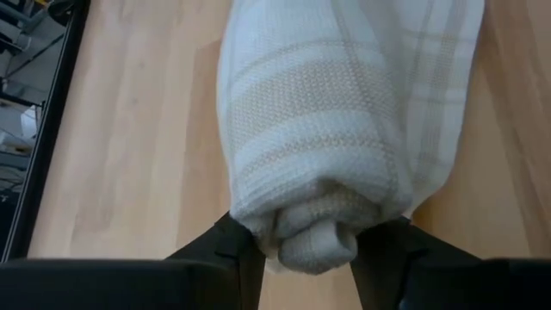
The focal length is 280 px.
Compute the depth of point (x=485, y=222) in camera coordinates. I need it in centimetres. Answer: Maybe 13.6 centimetres.
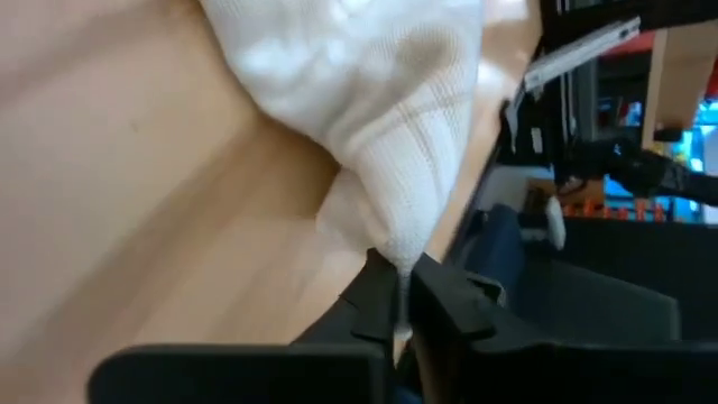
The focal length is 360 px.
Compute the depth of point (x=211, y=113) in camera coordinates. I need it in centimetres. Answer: Maybe 12.2 centimetres.
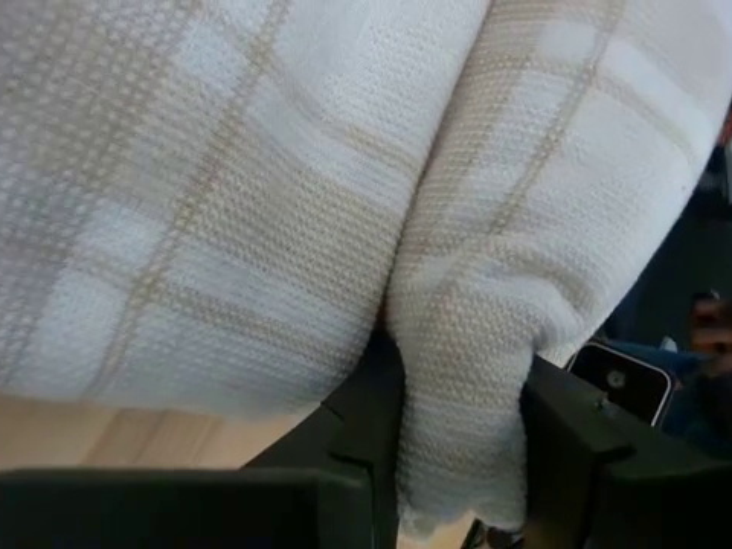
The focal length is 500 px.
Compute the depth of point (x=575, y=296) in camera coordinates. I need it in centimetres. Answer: Maybe 8.5 centimetres.
